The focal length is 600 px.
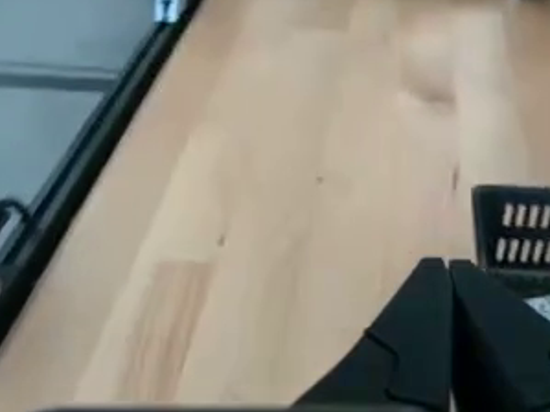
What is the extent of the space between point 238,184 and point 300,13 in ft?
0.743

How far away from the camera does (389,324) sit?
7.7cm

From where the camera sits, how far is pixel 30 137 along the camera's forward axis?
1.815m

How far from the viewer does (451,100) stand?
437mm

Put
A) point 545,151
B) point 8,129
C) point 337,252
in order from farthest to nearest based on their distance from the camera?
1. point 8,129
2. point 545,151
3. point 337,252

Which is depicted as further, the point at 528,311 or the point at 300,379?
the point at 300,379

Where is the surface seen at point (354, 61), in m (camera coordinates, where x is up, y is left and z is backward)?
(0.119, -0.066, -0.484)

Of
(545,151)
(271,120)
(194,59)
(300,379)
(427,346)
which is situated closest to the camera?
(427,346)

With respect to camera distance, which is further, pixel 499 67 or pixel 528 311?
pixel 499 67

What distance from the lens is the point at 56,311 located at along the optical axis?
13.52 inches

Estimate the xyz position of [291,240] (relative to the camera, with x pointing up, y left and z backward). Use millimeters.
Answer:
(-20, -11, -358)

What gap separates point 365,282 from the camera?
33.1 cm

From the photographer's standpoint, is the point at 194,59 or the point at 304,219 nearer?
the point at 304,219

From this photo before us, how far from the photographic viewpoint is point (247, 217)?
1.232ft

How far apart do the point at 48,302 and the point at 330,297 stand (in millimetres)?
150

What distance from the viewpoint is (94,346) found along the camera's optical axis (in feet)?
1.067

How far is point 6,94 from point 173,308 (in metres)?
1.840

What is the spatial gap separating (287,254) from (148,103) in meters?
0.187

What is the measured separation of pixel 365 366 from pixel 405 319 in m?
0.014

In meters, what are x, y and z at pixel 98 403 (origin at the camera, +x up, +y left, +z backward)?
(-0.092, 0.080, -0.303)

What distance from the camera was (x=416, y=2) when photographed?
546 mm

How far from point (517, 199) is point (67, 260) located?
0.833 ft

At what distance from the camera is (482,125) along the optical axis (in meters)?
0.413
